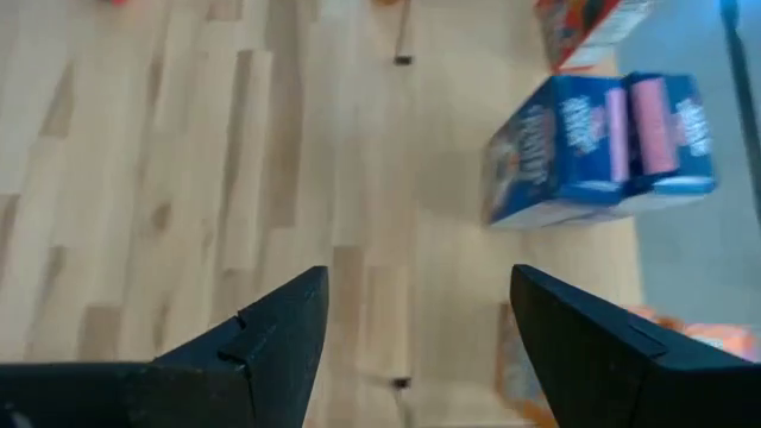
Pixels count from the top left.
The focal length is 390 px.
[request] Relative to the hand, does the red box at <585, 24> fall on the left or right?
[reply] right
[request] which way to nudge the arm for the blue box at <555, 156>, left or right
[reply] right
[request] Please report the up or down distance, in the wrist camera image, between the gripper's pointing line and the red box at <585, 24>. Give it in centimeters. Number only. Positive means down.
[reply] -9.1
